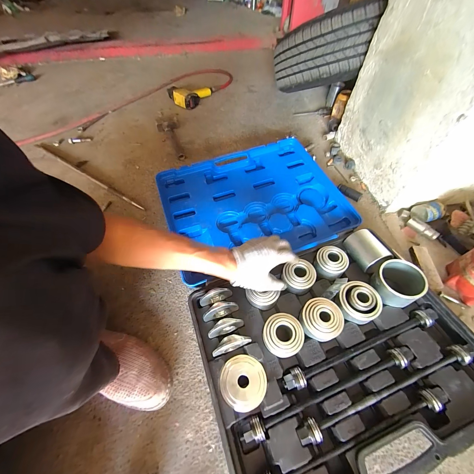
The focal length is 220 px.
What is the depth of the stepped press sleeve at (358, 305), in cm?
45.6
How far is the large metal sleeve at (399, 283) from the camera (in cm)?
46.3
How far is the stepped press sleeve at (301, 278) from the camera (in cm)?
49.6
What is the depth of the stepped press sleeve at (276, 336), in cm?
43.1
